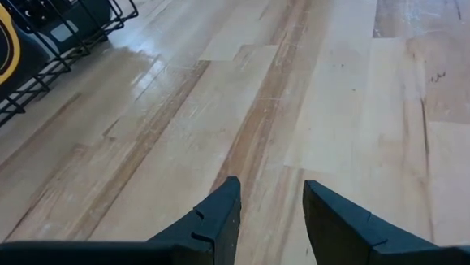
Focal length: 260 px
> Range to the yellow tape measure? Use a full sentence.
From the viewpoint of this photo, the yellow tape measure is 17.8 cm away.
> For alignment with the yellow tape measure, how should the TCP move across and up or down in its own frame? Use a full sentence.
Aligning the claw with the yellow tape measure in the gripper's own frame takes 17.8 cm left and 6.2 cm up.
